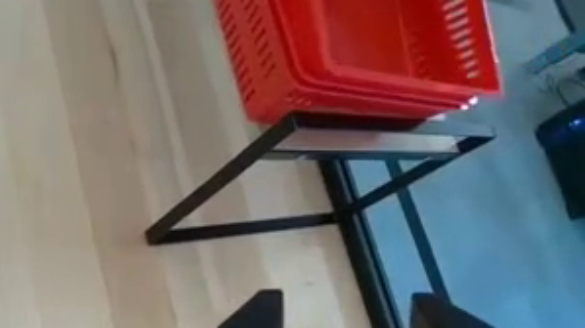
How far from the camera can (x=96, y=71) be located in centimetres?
50.4

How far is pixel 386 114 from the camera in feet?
1.267

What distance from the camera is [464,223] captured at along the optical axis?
7.341 ft

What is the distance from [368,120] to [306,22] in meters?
0.076

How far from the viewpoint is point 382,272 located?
58.4cm

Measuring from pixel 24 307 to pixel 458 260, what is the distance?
190.9 centimetres

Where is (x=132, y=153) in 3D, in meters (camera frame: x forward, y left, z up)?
(0.490, 0.125, 0.008)

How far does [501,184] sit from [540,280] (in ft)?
1.315

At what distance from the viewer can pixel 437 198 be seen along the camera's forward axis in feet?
7.233

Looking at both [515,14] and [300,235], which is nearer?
[300,235]

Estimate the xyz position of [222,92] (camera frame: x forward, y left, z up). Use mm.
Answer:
(584, 65, 64)

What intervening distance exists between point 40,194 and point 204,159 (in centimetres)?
14.8

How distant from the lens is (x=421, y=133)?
0.438 metres

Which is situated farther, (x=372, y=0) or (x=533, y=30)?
(x=533, y=30)

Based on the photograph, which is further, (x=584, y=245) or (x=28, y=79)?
(x=584, y=245)

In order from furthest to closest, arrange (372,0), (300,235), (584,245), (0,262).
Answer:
(584,245)
(300,235)
(372,0)
(0,262)

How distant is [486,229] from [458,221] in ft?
0.514

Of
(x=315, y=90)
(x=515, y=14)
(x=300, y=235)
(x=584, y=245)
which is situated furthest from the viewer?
(x=515, y=14)

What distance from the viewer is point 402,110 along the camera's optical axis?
38.6 centimetres

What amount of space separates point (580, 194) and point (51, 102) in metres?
2.700

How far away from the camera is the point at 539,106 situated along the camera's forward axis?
119.72 inches

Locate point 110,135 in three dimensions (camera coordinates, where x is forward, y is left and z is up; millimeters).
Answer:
(484, 140, 21)

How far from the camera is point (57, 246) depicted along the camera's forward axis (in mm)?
416
